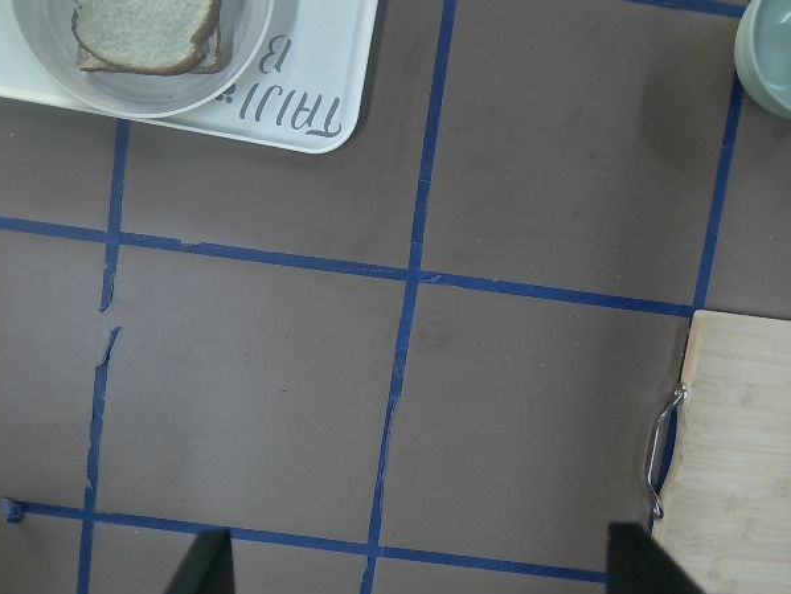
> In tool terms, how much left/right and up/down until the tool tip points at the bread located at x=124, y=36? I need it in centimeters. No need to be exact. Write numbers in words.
Nineteen centimetres to the left / twenty-three centimetres up
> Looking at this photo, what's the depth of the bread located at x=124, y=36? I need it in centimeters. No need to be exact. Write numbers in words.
Forty-four centimetres
